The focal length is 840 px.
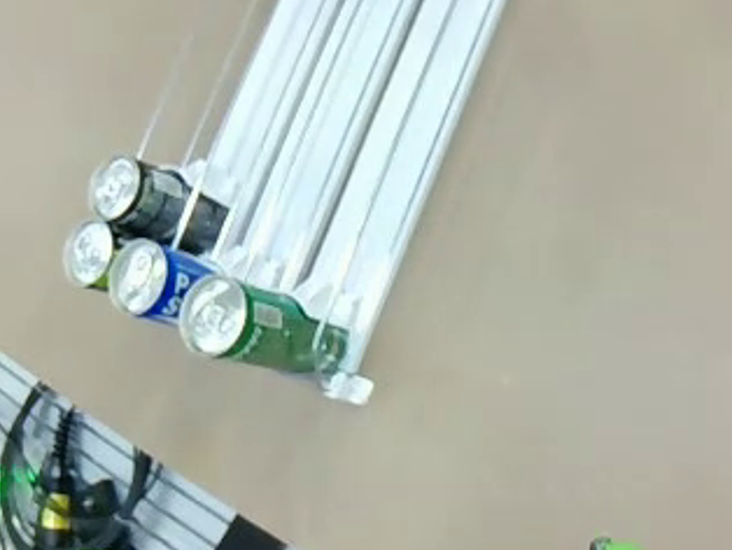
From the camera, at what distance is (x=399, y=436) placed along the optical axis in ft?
1.964

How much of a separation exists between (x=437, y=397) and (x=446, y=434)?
27 mm

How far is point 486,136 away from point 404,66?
0.093 m

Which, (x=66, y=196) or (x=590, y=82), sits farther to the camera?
(x=66, y=196)

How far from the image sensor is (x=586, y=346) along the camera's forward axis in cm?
55.0

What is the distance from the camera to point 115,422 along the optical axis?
73.1 cm

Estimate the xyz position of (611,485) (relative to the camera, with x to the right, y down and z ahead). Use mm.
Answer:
(159, 136, 522)

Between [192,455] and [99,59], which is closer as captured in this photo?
[192,455]

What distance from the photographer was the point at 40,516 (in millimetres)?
909

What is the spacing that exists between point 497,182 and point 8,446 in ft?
2.301

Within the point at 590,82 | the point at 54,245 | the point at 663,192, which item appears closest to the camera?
the point at 663,192

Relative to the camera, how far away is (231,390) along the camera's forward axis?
2.217ft

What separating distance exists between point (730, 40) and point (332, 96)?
31.5 cm

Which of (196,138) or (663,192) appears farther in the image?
(196,138)

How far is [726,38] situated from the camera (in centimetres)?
54.3

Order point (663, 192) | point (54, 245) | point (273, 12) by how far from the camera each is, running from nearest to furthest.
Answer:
point (663, 192), point (273, 12), point (54, 245)

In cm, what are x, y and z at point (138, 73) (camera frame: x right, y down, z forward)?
(-22.6, -20.1, 80.9)

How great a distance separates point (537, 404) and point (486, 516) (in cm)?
8.4

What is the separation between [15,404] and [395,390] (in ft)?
2.009

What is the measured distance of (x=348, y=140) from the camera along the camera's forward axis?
66.5cm

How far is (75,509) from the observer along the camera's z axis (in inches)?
35.75

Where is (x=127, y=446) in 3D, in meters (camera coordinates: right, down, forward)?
(-0.265, 0.189, 0.904)

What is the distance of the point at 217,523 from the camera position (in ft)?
2.714
